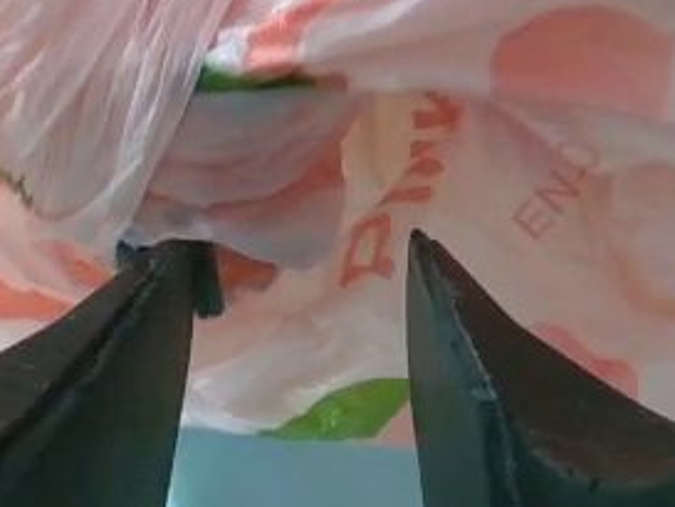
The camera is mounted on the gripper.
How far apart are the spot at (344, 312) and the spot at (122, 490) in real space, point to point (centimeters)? about 7.1cm
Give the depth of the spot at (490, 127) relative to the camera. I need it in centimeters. about 15.7cm
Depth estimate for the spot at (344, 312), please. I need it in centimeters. about 16.7cm
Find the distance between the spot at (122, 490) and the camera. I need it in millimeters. about 101mm
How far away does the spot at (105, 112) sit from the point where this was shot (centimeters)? about 12.7cm
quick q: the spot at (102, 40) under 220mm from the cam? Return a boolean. true
